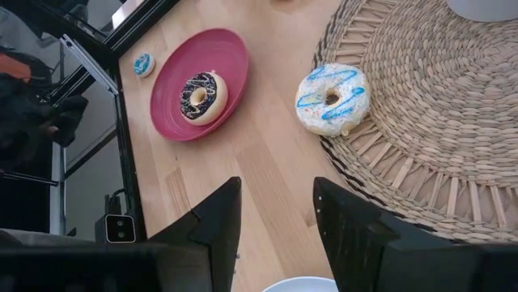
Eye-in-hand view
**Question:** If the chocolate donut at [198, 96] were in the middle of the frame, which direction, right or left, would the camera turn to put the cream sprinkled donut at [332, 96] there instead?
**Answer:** Right.

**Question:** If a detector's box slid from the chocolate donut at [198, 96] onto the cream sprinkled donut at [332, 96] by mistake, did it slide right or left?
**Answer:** Right.

